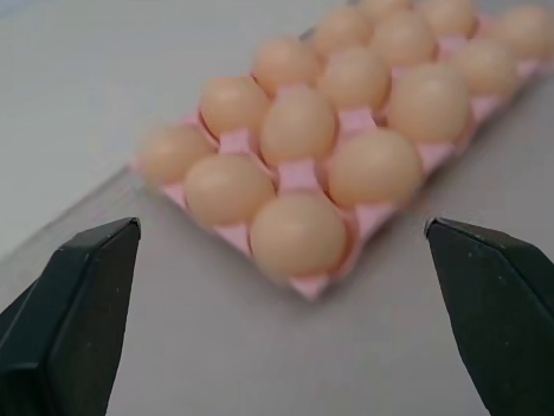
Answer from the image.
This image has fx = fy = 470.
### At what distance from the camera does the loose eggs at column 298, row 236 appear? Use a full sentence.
The distance between the lens and the loose eggs at column 298, row 236 is 191 mm.

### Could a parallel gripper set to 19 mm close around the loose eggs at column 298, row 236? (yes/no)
No

